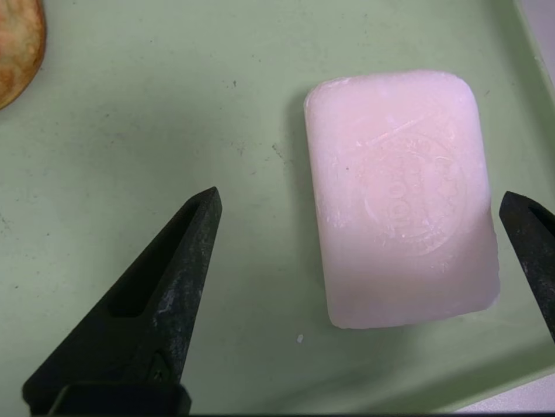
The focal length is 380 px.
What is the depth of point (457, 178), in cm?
12.6
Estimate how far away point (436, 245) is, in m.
0.125
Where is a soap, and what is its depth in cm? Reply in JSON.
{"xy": [401, 199], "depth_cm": 12.5}
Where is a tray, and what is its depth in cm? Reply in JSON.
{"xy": [180, 147], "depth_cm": 15.2}
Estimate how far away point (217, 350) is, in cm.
14.7
